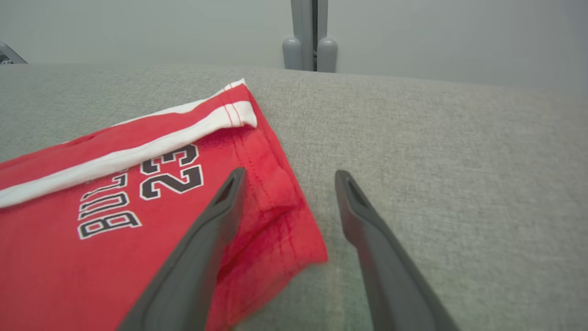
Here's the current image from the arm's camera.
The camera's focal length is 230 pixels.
est. distance the spot at [304, 302] to the spot at [115, 187] (millimeters) = 123
Distance (the spot at [541, 101], the spot at [332, 252]) (millimeters) = 195
distance from camera to the spot at [332, 252] (millimeters) = 119
foreground pick, the spot at [541, 101] vs the spot at [85, 102] = spot at [541, 101]
